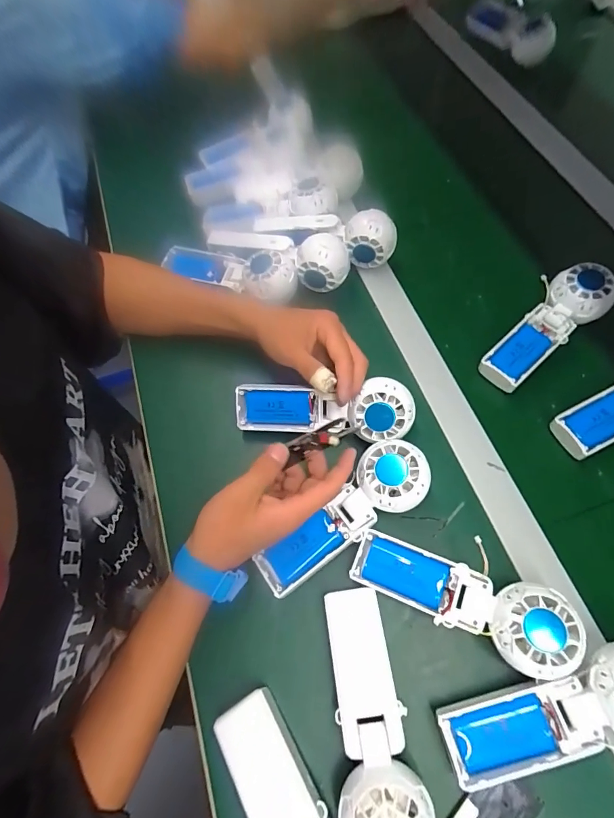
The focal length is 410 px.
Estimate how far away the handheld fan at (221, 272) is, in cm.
49.5
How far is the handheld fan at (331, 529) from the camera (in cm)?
36.1
